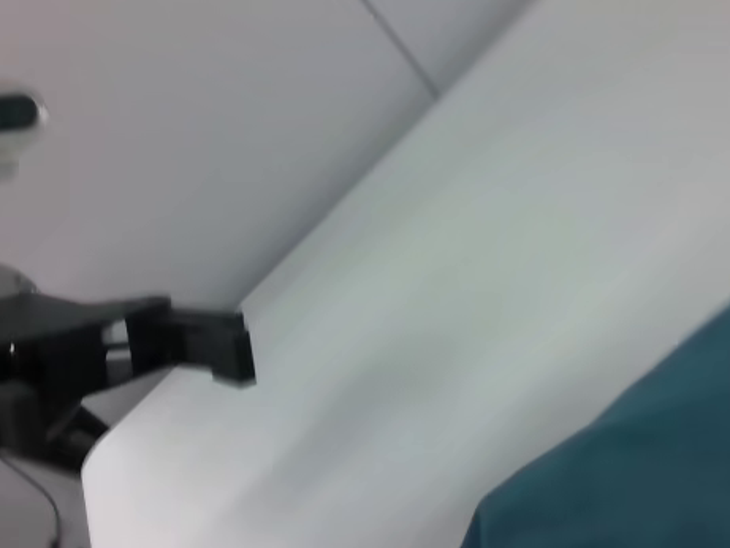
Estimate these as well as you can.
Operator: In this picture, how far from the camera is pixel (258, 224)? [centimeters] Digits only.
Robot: 84.1
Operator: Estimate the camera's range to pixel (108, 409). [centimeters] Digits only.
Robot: 83.0
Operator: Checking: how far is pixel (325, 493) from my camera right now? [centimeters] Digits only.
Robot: 52.2
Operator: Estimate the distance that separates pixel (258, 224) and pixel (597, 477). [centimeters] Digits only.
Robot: 50.6
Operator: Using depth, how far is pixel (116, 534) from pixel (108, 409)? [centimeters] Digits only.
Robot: 18.5
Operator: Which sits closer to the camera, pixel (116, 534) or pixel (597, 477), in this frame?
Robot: pixel (597, 477)
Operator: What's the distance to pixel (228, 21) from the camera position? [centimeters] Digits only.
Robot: 78.1
